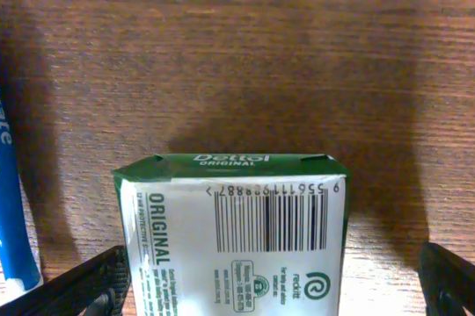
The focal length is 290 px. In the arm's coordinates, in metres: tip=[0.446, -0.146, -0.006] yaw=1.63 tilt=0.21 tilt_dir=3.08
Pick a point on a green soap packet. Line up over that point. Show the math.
Green soap packet: at (238, 228)
Going straight down, the gripper lands at: (266, 261)
Error right in the image ≈ -0.007 m
Error up in the image ≈ 0.023 m
Image right, in the arm's axes = (cos(yaw), sin(yaw)) = (cos(1.63), sin(1.63)) = (-0.059, 0.998)
Image up, in the arm's axes = (-sin(yaw), cos(yaw)) = (-0.998, -0.059)
Move = error right × image right + error up × image up = -0.007 × (-0.059, 0.998) + 0.023 × (-0.998, -0.059) = (-0.023, -0.008) m
New position = tip + move = (0.446, -0.146) + (-0.023, -0.008) = (0.423, -0.154) m
Distance to move = √((-0.023)² + (-0.008)²) = 0.024 m
Lined up before the move (within 0.02 m)? 0.024 ≥ 0.02, so no
